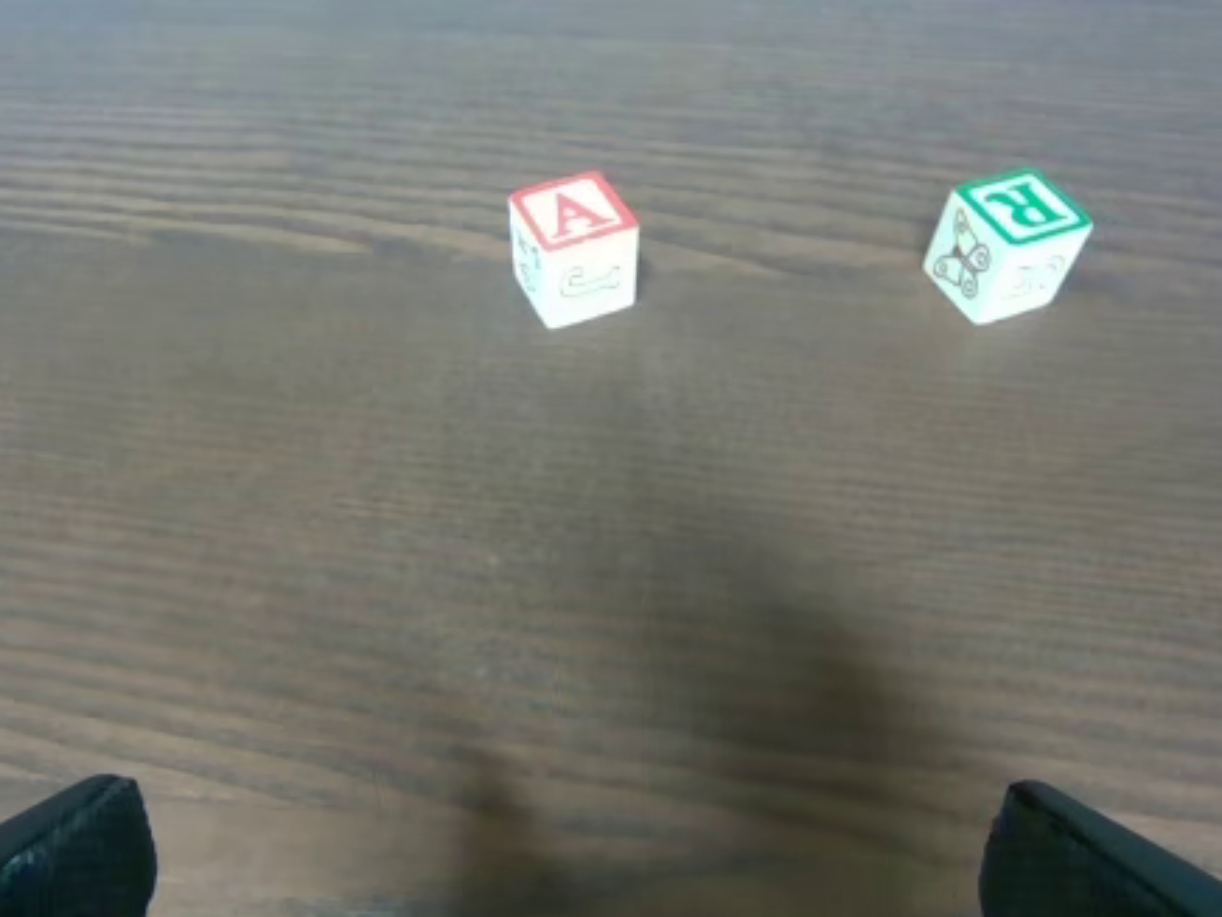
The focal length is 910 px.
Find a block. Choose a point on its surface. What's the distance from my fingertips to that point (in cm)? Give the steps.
Where the fingertips would meet: pixel (549, 828), depth: about 9.5 cm
Block: pixel (573, 225), depth: about 25.8 cm
Ahead = object depth - fingertip depth = 25.8 - 9.5 = 16.3 cm
Right of the fingertips: about 0.5 cm
Down from the fingertips: about -11.3 cm
Total distance = sqrt(ahead^2 + right^2 + down^2) = sqrt(16.3^2 + 0.5^2 + (-11.3)^2) = 19.8 cm
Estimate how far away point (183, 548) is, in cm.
23.4
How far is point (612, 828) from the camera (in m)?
0.19
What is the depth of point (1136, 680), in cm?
20.9
